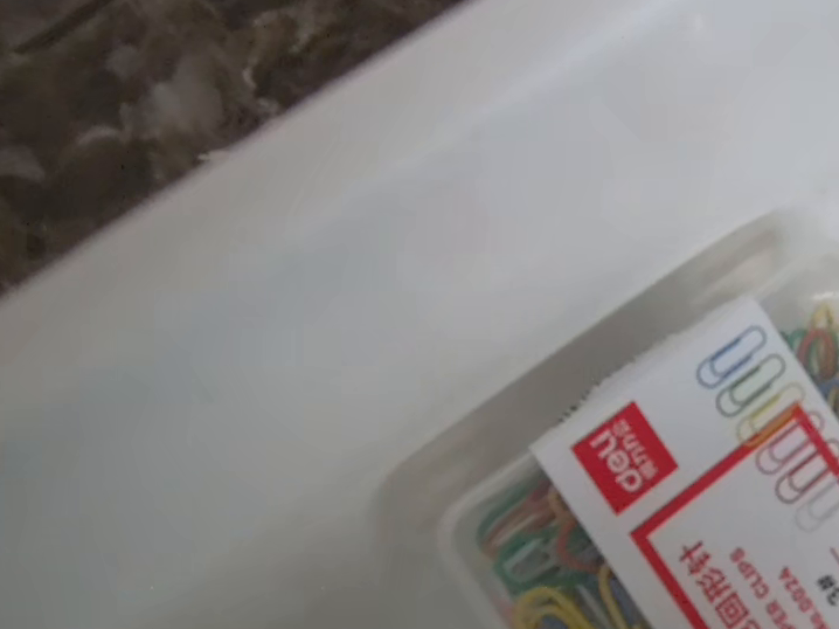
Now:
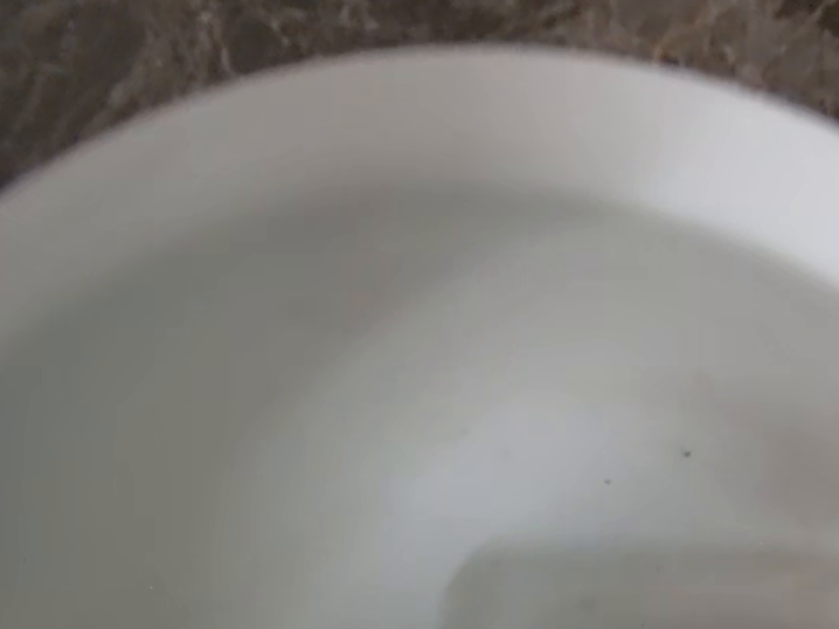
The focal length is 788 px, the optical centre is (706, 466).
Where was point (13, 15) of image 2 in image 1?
out of view
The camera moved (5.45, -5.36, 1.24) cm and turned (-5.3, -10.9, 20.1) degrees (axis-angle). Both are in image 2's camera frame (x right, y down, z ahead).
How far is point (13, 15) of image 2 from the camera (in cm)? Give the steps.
In image 1: out of view, so can't triangulate
Depth by eye ≈ 11.9 cm
